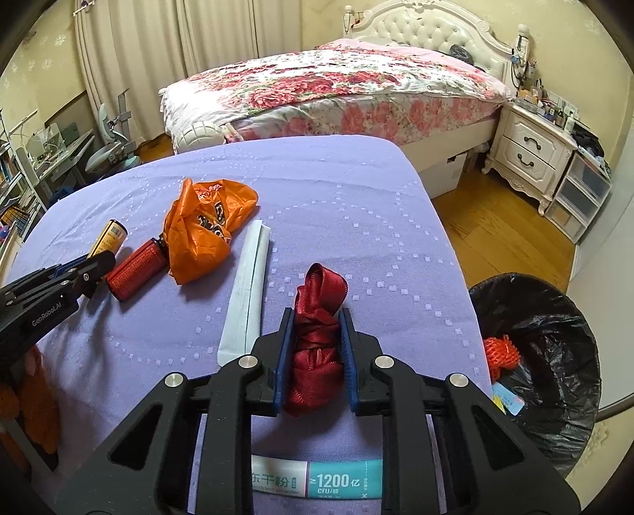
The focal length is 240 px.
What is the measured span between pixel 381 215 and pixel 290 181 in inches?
3.51

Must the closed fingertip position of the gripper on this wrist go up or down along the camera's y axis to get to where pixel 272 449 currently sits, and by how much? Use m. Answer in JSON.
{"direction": "down", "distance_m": 0.054}

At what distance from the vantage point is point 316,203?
19.1 centimetres

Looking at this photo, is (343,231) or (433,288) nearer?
(433,288)

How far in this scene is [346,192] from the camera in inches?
7.79

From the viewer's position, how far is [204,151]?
281mm

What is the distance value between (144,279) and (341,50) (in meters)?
2.158

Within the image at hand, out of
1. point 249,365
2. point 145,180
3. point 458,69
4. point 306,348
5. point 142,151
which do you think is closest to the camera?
point 249,365

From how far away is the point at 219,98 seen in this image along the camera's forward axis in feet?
1.424

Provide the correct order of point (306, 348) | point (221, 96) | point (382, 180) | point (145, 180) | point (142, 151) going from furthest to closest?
point (142, 151)
point (221, 96)
point (145, 180)
point (382, 180)
point (306, 348)

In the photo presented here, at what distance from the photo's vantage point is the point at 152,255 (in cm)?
15.0

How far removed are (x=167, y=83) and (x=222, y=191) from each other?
8.822ft

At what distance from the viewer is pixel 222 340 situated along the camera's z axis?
121 mm

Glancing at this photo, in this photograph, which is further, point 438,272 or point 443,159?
point 443,159

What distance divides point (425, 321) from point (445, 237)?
0.240 feet

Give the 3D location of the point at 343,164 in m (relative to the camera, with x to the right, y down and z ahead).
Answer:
(0.025, -0.090, 0.229)

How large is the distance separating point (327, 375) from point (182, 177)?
26.1cm

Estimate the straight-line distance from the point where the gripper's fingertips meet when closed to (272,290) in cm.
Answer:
3.6

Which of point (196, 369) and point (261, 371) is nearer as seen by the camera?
point (261, 371)

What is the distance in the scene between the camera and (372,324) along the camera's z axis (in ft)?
0.410

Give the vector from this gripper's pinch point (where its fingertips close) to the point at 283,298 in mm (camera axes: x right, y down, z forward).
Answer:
(-21, -12, 11)

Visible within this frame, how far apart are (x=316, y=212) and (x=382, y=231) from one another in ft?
0.170

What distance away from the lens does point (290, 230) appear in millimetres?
174

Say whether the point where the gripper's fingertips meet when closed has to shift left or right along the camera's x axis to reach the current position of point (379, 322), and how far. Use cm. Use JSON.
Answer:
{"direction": "right", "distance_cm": 3.2}

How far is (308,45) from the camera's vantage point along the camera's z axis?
2203 mm

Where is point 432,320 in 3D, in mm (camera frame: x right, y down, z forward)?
(64, 36, 122)

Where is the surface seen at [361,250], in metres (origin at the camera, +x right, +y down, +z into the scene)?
(0.028, -0.003, 0.157)
